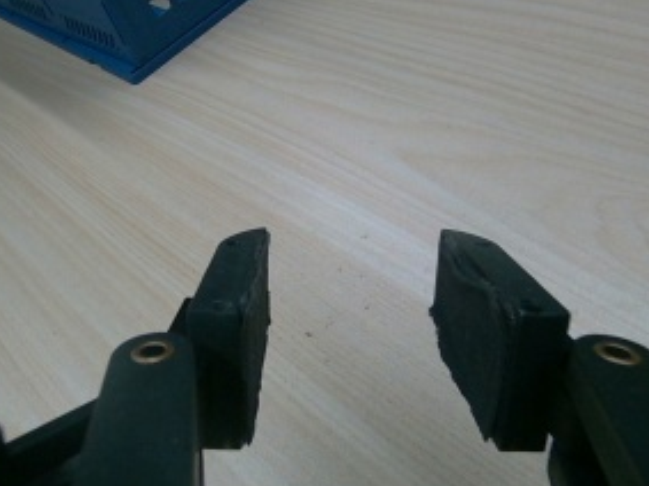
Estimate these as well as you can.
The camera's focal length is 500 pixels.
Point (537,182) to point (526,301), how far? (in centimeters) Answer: Roughly 13.5 cm
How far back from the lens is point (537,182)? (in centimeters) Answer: Roughly 19.3 cm
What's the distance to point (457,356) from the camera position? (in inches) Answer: Roughly 3.5 in
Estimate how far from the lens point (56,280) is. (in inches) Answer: Roughly 8.1 in
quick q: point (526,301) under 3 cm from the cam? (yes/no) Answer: No
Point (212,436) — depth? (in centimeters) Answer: Roughly 7.7 cm
